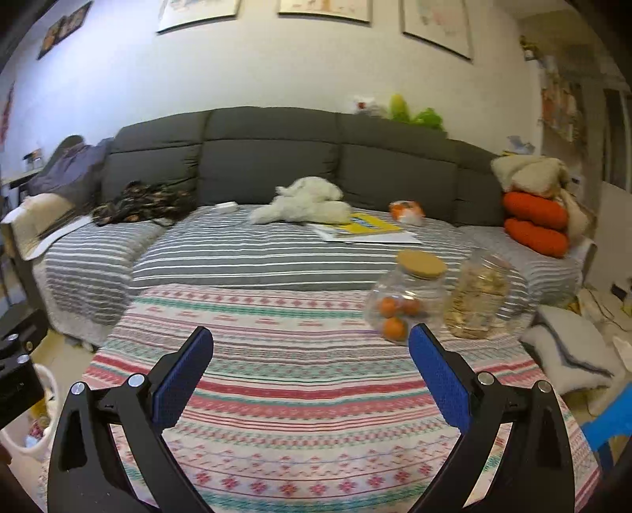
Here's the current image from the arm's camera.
Question: farther from camera: point (x=164, y=390) than point (x=155, y=337)?
Answer: no

Question: Let me know the depth of point (x=466, y=196).
Answer: 948 mm

Question: Taking 150 mm as the threshold, is point (x=394, y=400) beyond it from the camera?
Answer: yes

Question: Depth to point (x=165, y=126), please.
Answer: 855 mm

